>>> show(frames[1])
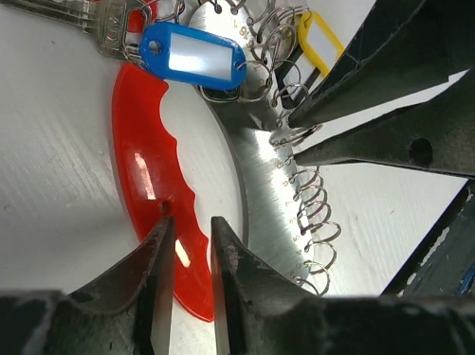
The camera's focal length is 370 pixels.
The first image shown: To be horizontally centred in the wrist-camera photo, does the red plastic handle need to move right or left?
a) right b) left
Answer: a
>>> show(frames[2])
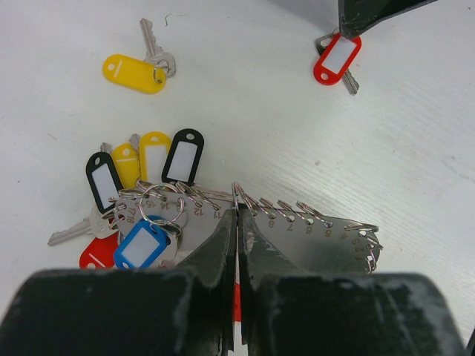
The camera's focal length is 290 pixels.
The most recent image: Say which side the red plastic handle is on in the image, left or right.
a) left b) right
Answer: b
